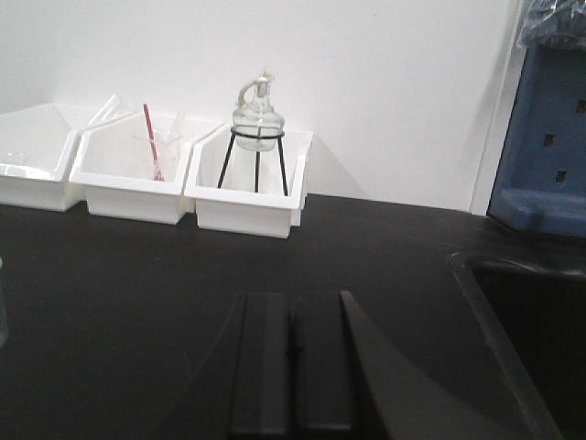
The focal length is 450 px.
- How do the spot at [35, 90] and the spot at [386, 311] compare, which is closer to the camera?
- the spot at [386, 311]
- What's the depth of the spot at [502, 328] in this frame in inches?
- 19.0 inches
- Could you figure out which of the spot at [514, 28] and the spot at [203, 408] is farther away?
- the spot at [514, 28]
- What's the range from the camera to the spot at [199, 349] in inches?
- 16.1 inches
- Distance of the spot at [406, 412] from camera < 4 inches? Return a boolean.
- true
- Taking depth into account, what's the distance between the spot at [35, 90] and the spot at [199, 349] in inches?
- 25.9 inches
- How far is the spot at [502, 328] located from the spot at [406, 412] in inches?
- 18.6 inches
